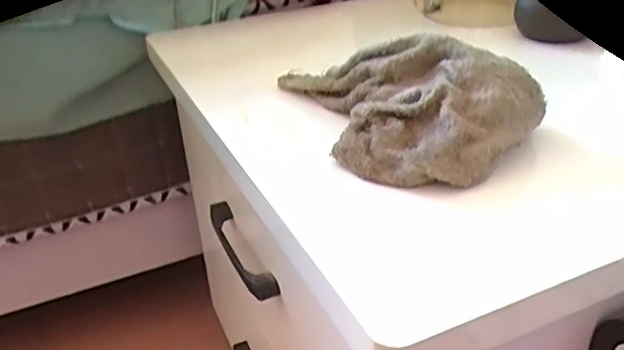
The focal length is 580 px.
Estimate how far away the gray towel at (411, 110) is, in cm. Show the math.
Edge pixels: (279, 87), (541, 87)
True size: about 16.4 cm
Size in the image = 541 - 279 = 262 px
Distance from the camera = focal length * true size / size in the image = 580 * 16.4 / 262 = 36.3 cm
